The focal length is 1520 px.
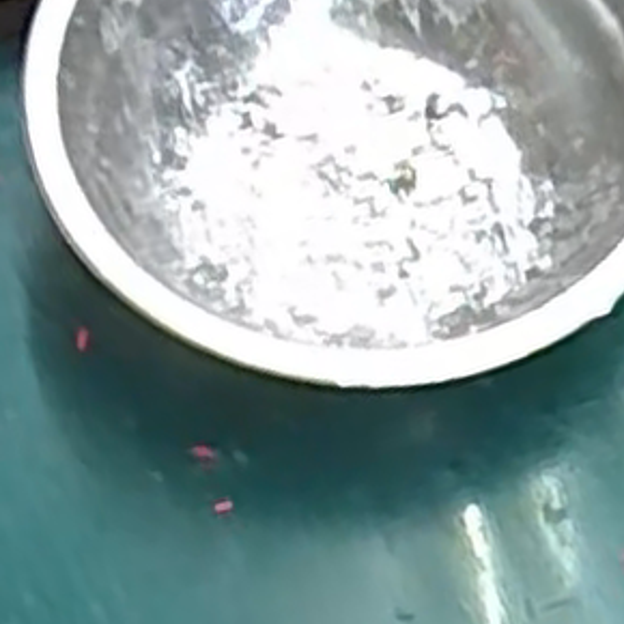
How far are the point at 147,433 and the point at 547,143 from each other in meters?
0.107

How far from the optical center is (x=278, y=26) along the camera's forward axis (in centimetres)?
34.2

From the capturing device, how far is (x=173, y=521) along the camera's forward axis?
0.297 m

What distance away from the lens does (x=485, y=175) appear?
0.333m

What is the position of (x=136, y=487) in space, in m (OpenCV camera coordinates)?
(-0.035, 0.035, 0.299)

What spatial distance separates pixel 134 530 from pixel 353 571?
0.044 m

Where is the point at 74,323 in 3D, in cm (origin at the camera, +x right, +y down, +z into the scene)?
(-4.9, 0.3, 31.4)

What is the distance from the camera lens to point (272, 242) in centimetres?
32.3

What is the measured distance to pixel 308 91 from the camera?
0.342m

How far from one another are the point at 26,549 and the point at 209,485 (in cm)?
3.8

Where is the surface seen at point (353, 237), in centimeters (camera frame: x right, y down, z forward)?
(0.9, -1.5, 32.3)

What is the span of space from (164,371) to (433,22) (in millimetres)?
102

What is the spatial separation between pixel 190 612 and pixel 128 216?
0.080 meters

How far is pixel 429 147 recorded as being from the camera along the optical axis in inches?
13.20

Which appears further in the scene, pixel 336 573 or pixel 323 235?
pixel 323 235

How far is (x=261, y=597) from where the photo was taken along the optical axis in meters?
0.290

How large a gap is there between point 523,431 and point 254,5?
0.367ft

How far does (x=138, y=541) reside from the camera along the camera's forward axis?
0.295 meters

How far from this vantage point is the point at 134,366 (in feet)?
1.015
